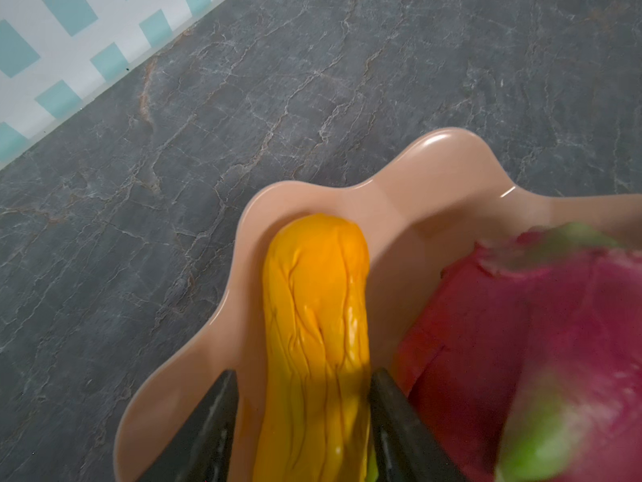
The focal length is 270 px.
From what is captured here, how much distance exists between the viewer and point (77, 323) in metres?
0.166

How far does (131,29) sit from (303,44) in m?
0.181

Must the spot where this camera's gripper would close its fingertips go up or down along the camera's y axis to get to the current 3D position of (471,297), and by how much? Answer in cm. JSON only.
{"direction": "up", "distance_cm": 2.8}

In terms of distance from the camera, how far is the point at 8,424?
14.7cm

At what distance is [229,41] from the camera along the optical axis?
0.257 meters

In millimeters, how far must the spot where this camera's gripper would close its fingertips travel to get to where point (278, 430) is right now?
24

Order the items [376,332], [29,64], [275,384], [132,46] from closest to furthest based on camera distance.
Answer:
[275,384], [376,332], [29,64], [132,46]

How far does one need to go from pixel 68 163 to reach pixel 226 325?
0.210m

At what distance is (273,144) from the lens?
0.712 feet

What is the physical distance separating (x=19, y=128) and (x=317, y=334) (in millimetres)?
333

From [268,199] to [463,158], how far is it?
10.1cm

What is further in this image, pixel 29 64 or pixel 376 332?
pixel 29 64

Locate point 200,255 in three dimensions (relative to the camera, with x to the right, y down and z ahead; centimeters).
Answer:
(-8.6, 0.9, 18.4)

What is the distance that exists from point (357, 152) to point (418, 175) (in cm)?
8.1

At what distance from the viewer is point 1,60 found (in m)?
0.197

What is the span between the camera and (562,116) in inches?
9.11

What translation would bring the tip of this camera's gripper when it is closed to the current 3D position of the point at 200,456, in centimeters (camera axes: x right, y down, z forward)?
(-2.0, -0.2, -3.3)

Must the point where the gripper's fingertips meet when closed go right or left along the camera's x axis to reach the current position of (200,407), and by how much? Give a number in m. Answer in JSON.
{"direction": "left", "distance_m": 0.025}

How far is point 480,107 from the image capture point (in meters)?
0.234

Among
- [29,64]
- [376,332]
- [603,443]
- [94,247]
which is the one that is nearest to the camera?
[603,443]

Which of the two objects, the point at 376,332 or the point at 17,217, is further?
the point at 17,217

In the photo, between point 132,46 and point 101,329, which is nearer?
point 101,329

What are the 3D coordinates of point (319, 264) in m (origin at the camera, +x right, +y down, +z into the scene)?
(-0.001, 0.009, 0.113)

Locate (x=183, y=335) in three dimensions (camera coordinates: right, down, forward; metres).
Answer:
(-0.088, 0.056, 0.166)

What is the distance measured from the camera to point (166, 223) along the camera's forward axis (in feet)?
0.628

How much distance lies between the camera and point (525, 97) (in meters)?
0.238

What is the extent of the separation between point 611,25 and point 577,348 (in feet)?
1.146
